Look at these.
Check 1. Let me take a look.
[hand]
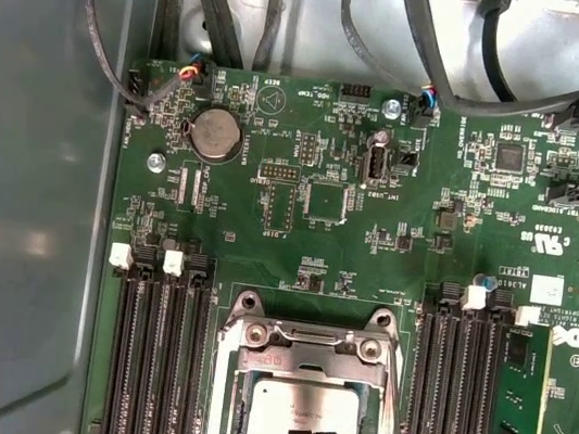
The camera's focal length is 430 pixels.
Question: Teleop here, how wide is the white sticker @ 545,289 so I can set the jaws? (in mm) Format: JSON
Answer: {"value_mm": 13}

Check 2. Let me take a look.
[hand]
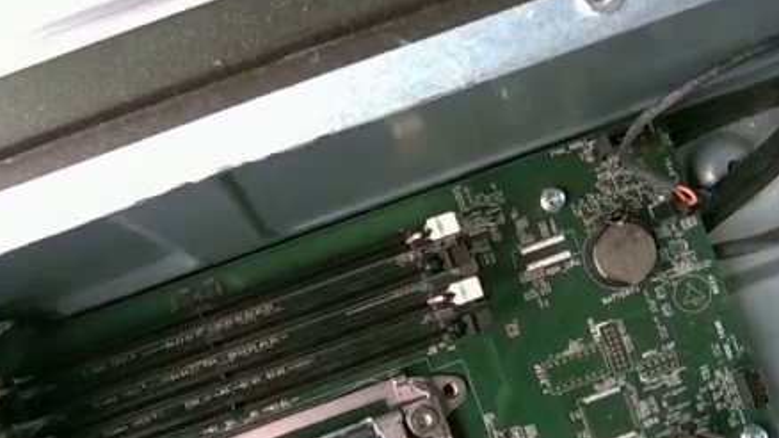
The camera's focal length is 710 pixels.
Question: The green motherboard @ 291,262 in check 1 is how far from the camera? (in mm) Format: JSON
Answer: {"value_mm": 179}

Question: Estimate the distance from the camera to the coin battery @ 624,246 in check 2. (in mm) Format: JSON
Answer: {"value_mm": 222}

